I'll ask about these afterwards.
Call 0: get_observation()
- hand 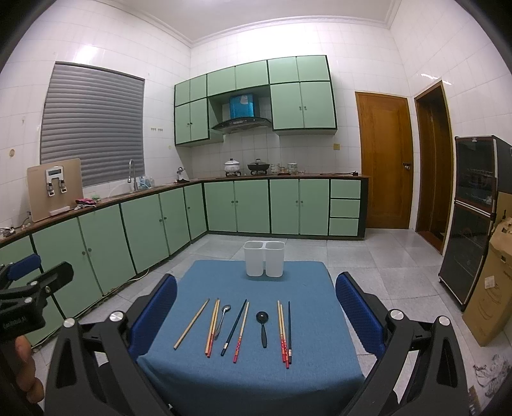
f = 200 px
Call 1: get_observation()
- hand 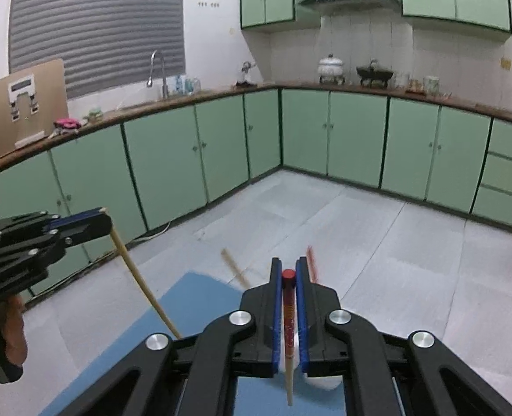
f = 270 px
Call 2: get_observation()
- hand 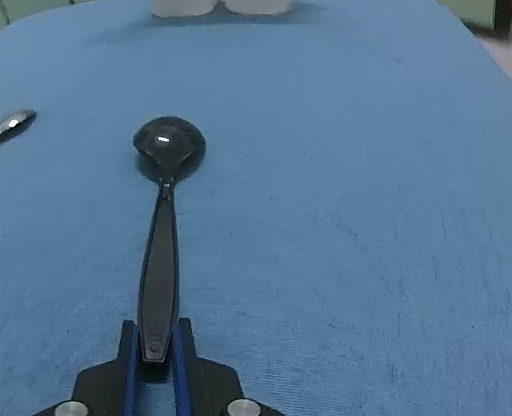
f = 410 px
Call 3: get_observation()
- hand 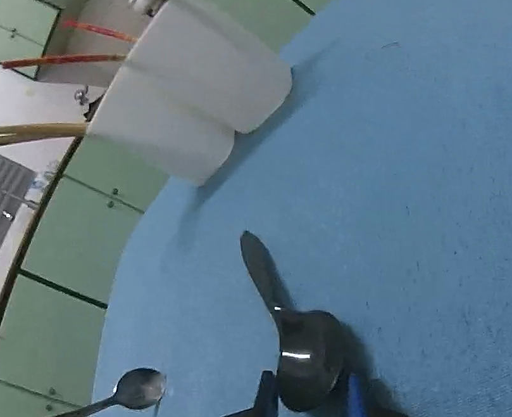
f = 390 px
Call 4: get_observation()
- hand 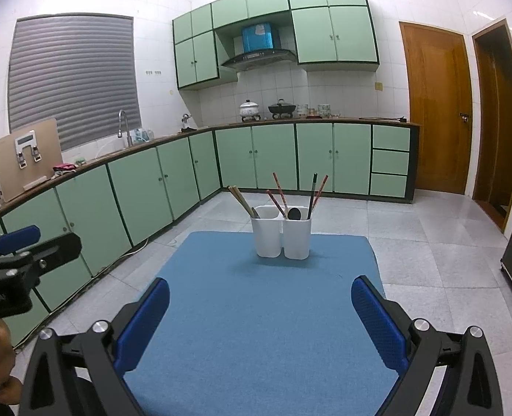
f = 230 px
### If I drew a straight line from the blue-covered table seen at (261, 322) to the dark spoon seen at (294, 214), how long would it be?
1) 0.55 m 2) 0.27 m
2

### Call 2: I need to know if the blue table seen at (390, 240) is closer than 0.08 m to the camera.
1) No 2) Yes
1

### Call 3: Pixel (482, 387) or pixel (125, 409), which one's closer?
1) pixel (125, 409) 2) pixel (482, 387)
2

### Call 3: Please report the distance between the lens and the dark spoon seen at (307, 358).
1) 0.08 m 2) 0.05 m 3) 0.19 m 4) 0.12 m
4

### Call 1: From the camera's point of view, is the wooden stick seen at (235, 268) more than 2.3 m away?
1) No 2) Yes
1

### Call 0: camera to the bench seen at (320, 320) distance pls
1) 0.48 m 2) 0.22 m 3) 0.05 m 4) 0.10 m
1

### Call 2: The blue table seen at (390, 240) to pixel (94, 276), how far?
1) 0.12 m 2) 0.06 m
1

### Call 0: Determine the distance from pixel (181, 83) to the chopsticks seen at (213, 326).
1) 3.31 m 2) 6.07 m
1

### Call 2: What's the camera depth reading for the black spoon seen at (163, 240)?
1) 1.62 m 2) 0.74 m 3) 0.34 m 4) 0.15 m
4

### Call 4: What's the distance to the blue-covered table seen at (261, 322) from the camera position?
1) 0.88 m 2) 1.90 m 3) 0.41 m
3

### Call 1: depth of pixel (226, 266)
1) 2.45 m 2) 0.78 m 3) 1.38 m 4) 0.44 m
3

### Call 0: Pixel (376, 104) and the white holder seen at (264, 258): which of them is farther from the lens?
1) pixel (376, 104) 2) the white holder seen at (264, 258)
1

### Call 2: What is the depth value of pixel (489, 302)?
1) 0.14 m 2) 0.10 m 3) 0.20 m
1

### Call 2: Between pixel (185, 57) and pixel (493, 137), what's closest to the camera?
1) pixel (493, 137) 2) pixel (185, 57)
1

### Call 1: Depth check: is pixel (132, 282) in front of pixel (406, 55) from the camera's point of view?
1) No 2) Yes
2

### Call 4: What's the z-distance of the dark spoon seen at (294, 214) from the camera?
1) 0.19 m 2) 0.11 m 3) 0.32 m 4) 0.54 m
4

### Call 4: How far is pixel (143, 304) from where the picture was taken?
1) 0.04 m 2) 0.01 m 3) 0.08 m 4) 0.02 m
3

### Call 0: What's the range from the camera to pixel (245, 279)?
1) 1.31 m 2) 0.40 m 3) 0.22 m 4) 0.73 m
4

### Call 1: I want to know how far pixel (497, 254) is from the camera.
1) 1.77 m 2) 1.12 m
2

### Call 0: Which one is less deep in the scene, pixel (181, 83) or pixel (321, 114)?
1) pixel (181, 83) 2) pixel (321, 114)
2

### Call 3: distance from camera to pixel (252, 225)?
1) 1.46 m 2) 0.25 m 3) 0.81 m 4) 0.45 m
2

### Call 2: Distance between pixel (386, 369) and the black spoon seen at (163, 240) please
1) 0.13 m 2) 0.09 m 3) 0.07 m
2

